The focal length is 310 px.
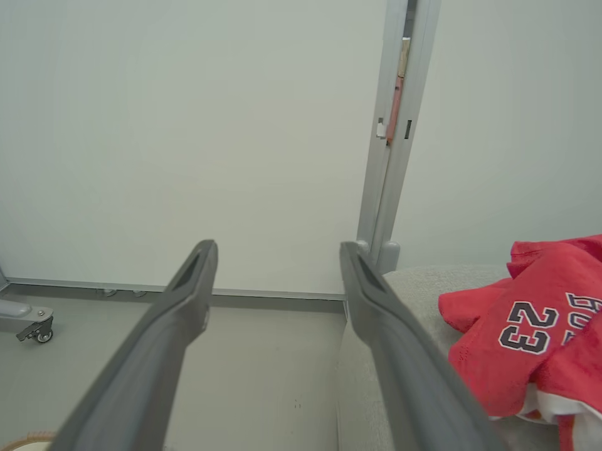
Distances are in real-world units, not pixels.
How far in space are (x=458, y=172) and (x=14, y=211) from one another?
1013mm

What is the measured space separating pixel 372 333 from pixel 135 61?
0.65 meters

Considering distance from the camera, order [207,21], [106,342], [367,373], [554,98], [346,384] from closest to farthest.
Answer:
1. [367,373]
2. [346,384]
3. [207,21]
4. [554,98]
5. [106,342]

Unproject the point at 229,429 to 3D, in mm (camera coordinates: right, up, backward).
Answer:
(-130, -372, -542)

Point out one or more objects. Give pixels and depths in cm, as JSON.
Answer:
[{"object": "seat", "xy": [424, 287], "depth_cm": 40.1}]

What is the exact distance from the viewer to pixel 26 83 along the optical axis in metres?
0.54

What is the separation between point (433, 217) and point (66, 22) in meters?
0.81

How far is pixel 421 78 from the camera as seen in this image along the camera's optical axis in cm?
57.0

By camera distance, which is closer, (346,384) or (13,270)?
(346,384)

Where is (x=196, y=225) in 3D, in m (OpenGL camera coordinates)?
(-0.242, -0.001, -0.690)

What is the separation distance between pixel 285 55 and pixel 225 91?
0.13 meters

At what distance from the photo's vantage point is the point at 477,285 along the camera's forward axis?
39.0cm

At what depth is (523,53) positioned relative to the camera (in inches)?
21.75

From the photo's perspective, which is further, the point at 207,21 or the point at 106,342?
the point at 106,342

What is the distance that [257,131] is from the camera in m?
0.60

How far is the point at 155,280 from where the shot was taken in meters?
0.76

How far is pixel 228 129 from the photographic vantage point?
0.60 meters

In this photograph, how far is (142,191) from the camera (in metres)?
0.65
